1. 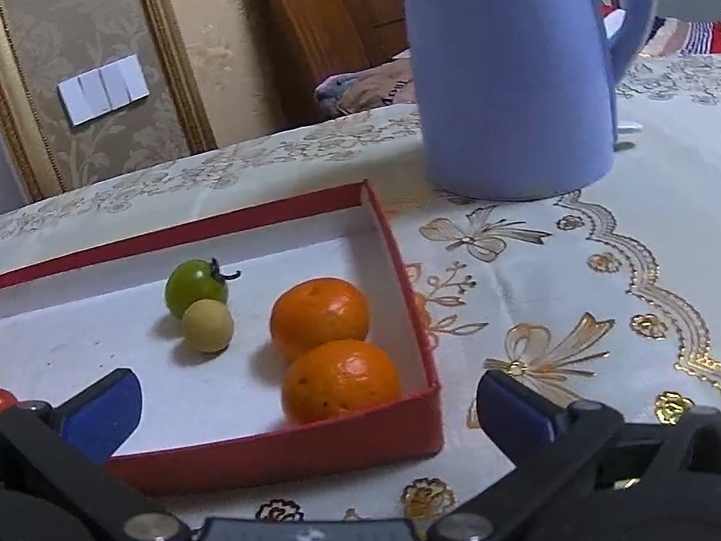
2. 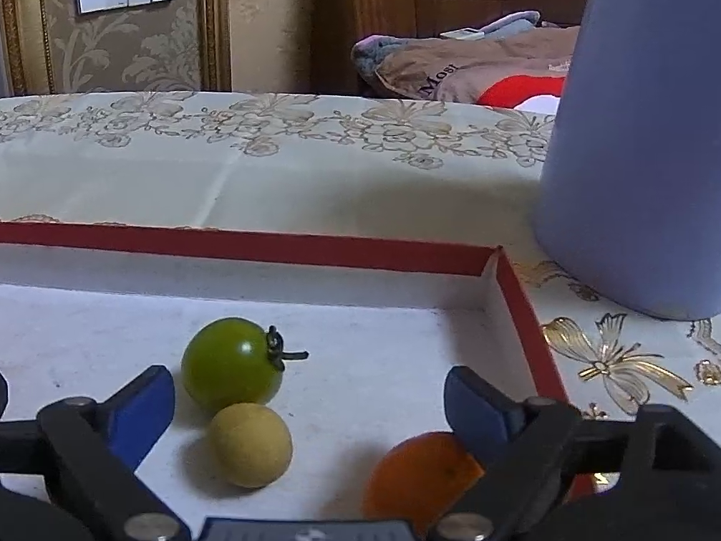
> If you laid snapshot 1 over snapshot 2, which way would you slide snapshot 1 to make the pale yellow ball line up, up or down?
Down.
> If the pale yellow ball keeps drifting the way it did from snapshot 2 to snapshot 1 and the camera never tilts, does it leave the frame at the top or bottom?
Top.
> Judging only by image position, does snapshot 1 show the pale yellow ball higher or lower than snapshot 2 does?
Higher.
